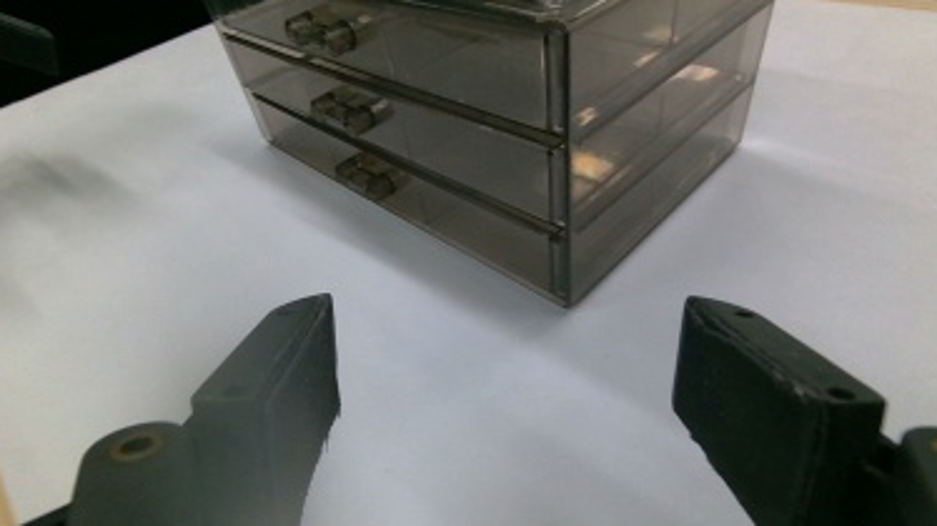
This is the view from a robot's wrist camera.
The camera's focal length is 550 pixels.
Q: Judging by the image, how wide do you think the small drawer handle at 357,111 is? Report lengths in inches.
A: 0.7
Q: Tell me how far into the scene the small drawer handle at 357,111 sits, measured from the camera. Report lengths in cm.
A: 22.7
